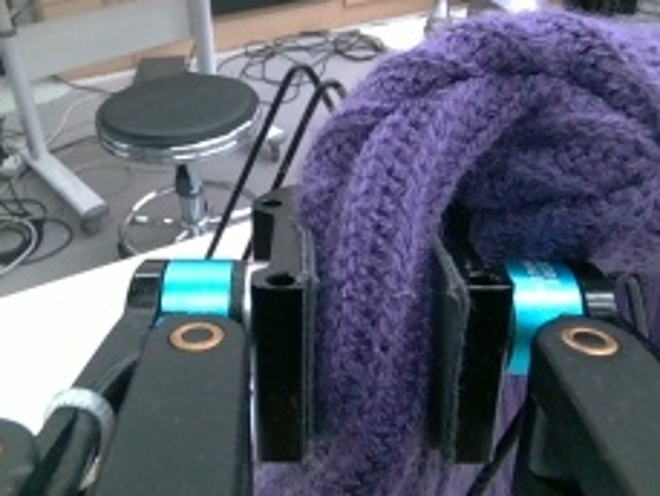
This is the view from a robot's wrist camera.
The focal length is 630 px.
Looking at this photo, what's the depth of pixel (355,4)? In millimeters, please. 2812 mm
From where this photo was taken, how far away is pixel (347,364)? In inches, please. 3.3 in
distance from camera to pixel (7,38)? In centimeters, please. 150.9 cm
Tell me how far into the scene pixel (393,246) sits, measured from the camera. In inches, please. 3.2 in
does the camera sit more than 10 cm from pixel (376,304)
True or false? false
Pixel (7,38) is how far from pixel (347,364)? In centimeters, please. 173.4 cm
